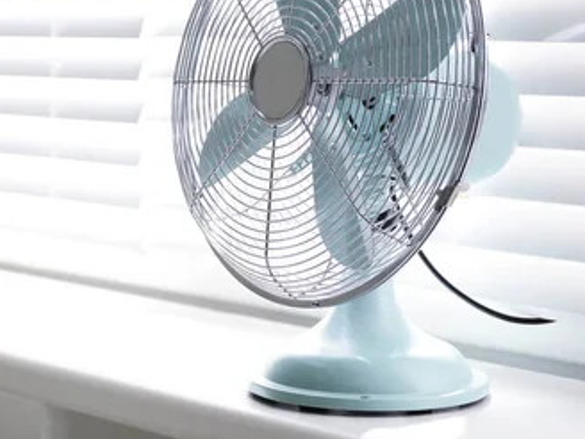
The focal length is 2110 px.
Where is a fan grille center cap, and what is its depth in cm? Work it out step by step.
Location: (280, 79)
Endpoints: (271, 122), (288, 38)
Apparent span = sqrt((288 - 271)^2 + (122 - 38)^2) = 86 px
Physical span: about 6.5 cm
Depth = focal length * physical span / apparent span = 2110 * 6.5 / 86 = 159.5 cm
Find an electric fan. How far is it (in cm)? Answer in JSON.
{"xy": [339, 127], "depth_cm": 157.0}
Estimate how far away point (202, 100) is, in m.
1.69
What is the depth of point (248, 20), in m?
1.65
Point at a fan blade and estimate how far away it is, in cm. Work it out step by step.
Location: (359, 175)
Endpoints: (346, 266), (370, 86)
Apparent span = sqrt((370 - 346)^2 + (266 - 86)^2) = 182 px
Physical span: about 13.5 cm
Depth = focal length * physical span / apparent span = 2110 * 13.5 / 182 = 156.5 cm
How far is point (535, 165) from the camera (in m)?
1.74
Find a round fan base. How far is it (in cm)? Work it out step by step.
Location: (371, 364)
Endpoints: (270, 364), (487, 377)
Apparent span = sqrt((487 - 270)^2 + (377 - 364)^2) = 217 px
Physical span: about 16.7 cm
Depth = focal length * physical span / apparent span = 2110 * 16.7 / 217 = 162.4 cm
